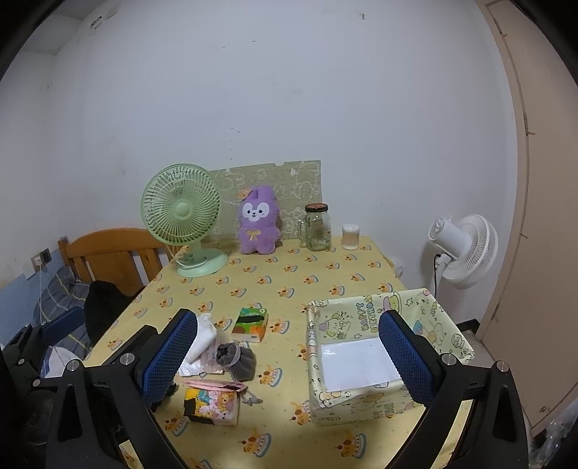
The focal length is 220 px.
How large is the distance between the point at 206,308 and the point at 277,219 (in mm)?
431

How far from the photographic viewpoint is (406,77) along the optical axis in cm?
55.0

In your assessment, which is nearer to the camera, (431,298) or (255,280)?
(431,298)

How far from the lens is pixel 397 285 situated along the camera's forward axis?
48.7 cm

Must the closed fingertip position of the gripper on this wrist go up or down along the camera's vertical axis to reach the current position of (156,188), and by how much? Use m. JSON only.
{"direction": "up", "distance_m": 0.184}

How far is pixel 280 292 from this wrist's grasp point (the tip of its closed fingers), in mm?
391

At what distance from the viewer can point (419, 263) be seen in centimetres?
84.8

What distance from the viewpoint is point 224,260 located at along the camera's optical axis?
2.225 feet

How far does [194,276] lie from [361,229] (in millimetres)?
601

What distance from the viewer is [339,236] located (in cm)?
80.7

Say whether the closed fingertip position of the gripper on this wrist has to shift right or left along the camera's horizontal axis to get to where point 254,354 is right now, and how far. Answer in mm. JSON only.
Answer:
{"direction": "left", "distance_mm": 56}

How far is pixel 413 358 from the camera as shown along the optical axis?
2.86 inches

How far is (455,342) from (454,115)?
0.89 metres

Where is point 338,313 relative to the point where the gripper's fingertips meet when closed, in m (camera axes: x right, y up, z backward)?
(0.075, -0.059, -0.185)

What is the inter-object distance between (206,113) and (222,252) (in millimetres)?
496

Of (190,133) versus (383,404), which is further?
(190,133)

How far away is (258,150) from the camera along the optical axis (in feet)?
2.29

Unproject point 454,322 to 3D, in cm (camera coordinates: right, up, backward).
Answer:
(100.4, -44.3, -100.2)

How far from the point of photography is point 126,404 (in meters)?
0.04

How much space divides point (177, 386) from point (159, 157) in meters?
0.77

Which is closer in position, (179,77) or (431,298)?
(431,298)

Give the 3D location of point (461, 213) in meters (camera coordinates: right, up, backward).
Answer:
(0.761, 0.155, -0.749)

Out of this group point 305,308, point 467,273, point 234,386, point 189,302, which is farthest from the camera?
point 467,273

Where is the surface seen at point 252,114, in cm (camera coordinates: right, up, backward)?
(-11.8, 45.3, -64.5)

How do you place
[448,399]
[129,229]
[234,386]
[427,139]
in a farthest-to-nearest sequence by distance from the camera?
[129,229], [427,139], [234,386], [448,399]

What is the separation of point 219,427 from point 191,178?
1.706ft

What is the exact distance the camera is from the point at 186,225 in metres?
0.52
